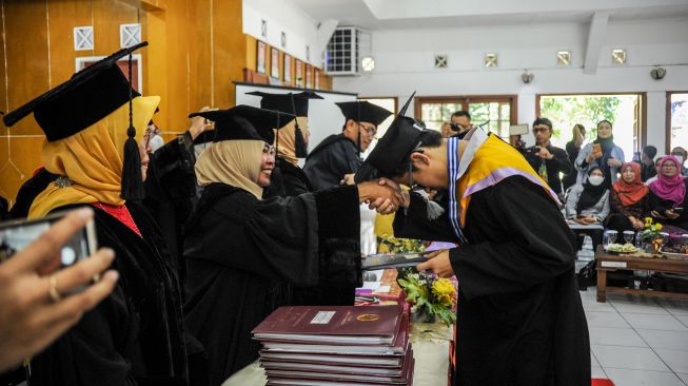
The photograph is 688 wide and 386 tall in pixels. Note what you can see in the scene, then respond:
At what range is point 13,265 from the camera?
522 mm

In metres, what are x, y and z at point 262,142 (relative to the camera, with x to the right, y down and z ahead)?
(-0.37, -0.23, 2.56)

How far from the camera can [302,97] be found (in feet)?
17.3

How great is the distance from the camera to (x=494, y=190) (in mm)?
1815

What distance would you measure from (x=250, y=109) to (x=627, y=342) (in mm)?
3998

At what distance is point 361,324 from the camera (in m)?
1.28

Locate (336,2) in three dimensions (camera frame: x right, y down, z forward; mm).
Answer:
(-125, -3213, 9477)

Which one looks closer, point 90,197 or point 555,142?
point 90,197

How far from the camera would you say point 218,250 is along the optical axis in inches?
82.0

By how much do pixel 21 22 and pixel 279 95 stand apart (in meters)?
3.07

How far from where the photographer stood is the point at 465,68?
453 inches

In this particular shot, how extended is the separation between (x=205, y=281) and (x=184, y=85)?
539 cm

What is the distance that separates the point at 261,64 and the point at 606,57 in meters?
7.08

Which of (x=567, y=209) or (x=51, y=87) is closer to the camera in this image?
(x=51, y=87)

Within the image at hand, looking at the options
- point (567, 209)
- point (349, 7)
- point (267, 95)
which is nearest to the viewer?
point (267, 95)

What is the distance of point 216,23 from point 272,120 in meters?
5.17

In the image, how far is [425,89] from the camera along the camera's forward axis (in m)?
11.7

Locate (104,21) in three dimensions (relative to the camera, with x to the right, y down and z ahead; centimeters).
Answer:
(-259, -186, 608)

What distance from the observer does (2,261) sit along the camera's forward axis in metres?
0.53

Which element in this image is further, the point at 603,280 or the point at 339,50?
the point at 339,50

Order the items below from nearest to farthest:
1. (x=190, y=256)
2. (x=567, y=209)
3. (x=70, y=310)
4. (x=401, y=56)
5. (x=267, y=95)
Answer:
(x=70, y=310)
(x=190, y=256)
(x=267, y=95)
(x=567, y=209)
(x=401, y=56)

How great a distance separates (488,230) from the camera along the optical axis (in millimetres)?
1874

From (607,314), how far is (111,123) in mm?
5423
